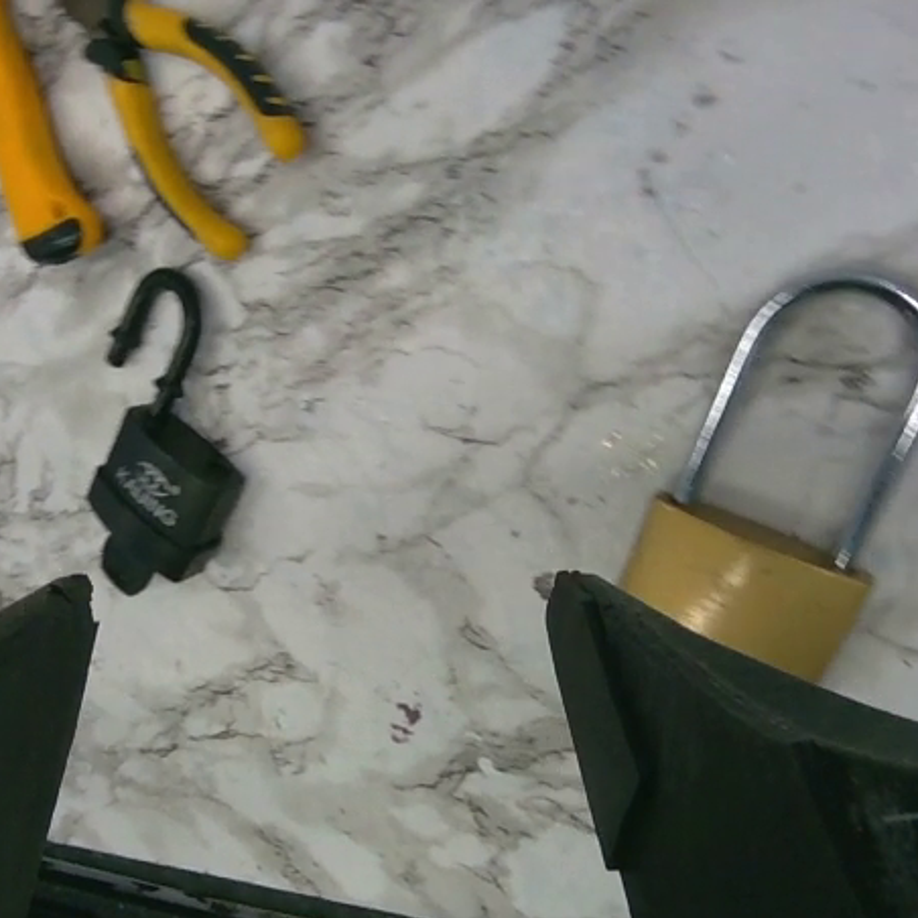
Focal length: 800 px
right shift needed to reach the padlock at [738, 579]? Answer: yep
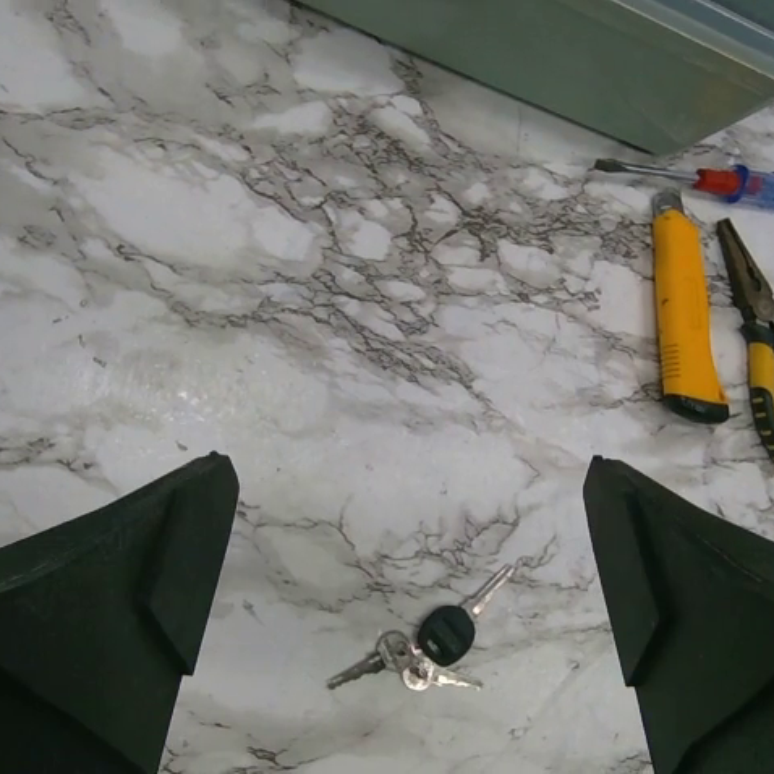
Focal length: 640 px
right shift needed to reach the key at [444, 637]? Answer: yep
